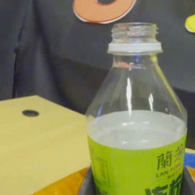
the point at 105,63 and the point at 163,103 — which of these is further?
the point at 105,63

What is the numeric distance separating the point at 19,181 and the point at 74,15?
722mm

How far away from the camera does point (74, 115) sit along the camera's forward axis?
2.577 ft

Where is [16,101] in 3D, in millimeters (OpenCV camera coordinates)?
(-338, 24, 855)

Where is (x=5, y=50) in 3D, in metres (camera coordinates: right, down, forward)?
(-0.467, -0.243, 0.979)

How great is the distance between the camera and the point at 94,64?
74.2cm

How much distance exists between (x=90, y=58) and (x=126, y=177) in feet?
2.230

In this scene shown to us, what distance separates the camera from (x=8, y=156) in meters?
0.455

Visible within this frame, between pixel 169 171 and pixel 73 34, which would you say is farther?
pixel 73 34

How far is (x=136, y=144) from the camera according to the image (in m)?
0.104

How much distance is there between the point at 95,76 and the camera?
74.3 cm

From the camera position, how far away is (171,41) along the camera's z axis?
1.808 ft

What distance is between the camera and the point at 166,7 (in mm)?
555

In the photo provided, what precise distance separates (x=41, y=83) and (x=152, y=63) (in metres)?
0.903

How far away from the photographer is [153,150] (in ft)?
0.334

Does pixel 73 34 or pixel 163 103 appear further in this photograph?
pixel 73 34

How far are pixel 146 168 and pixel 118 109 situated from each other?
0.125 ft
